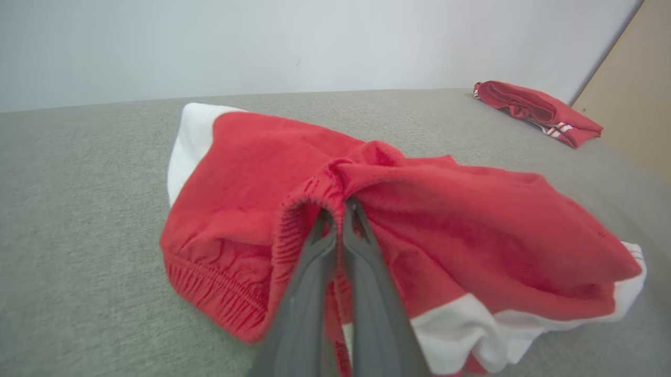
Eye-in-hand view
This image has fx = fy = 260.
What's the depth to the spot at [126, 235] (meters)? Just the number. 0.141
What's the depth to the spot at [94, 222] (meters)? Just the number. 0.144
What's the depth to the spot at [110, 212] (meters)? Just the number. 0.151
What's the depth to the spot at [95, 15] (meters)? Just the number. 0.323
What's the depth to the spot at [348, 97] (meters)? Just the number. 0.359
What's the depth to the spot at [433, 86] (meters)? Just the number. 0.671
